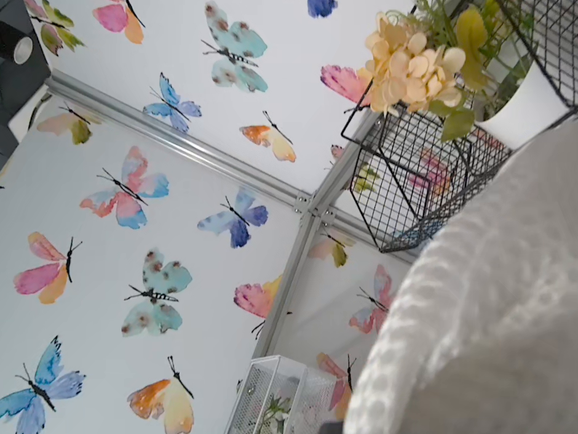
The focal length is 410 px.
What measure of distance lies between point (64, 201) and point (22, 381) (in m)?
0.284

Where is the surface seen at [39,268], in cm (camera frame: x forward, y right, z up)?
(77.2, -41.9, -8.1)

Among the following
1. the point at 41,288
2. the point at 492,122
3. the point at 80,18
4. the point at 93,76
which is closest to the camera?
the point at 492,122

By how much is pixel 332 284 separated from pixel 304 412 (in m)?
0.283

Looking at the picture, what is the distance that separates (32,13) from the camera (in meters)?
0.735

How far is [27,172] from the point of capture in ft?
2.671

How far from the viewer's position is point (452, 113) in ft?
1.134

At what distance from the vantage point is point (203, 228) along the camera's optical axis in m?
0.844

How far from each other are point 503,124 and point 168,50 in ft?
1.775

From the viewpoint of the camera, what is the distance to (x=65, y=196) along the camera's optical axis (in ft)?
2.669

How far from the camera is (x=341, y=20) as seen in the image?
51.2 cm

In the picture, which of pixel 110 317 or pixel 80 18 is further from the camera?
pixel 110 317

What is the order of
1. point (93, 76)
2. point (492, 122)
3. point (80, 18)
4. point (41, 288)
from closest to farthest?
point (492, 122)
point (80, 18)
point (41, 288)
point (93, 76)

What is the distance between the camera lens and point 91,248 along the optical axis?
0.798 metres

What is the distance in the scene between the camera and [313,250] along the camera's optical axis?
0.868 meters

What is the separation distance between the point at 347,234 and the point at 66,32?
2.004ft

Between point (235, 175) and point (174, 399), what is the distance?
0.398 metres

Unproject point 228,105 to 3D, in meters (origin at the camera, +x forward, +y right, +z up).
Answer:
(0.735, -0.099, 0.180)

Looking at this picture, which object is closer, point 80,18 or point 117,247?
point 80,18

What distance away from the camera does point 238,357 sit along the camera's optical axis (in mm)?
780

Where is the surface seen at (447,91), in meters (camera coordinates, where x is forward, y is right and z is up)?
(0.297, 0.121, 0.088)

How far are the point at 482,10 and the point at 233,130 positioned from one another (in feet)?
1.755
